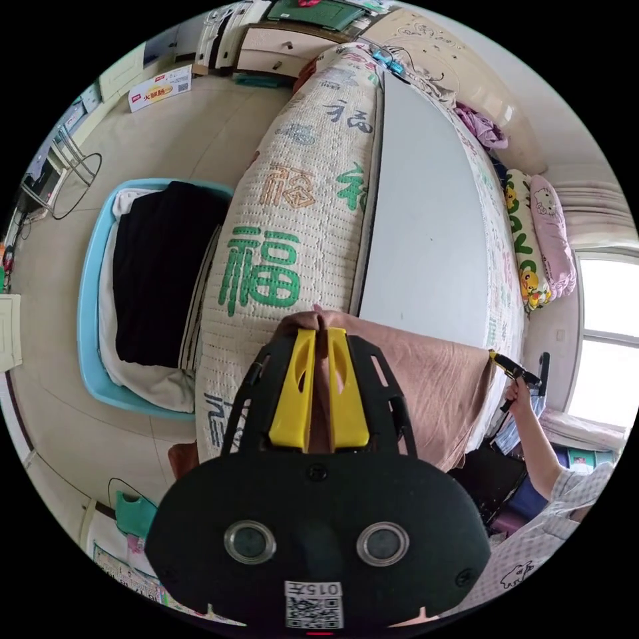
**Question:** Which sits in front relative to the camera, pixel (435, 206) or pixel (393, 317)?
**Answer:** Pixel (393, 317) sits closer.

**Question:** Guess how far pixel (364, 179) is from the lens.
**Answer:** Looks like 20.5cm.

**Question:** How much farther from the camera is pixel (425, 215) than pixel (256, 289)?
**Answer:** Just about 7.8cm.

**Question:** Give an estimate of the distance between pixel (364, 179) and pixel (393, 317).
**Answer:** Approximately 19.2cm.

**Question:** What distance separates pixel (241, 263) from the camera?
**Answer:** About 16.3cm from the camera.

**Question:** I need the actual distance from pixel (317, 243) to pixel (241, 263), not the on-screen one.
**Answer:** Somewhere around 8.1cm.

**Question:** Calculate the distance from pixel (435, 206) to pixel (256, 289).
**Answer:** About 33.1cm.

**Question:** Give the depth of pixel (317, 243) relative to the camera.
**Answer:** Its depth is about 18.7cm.

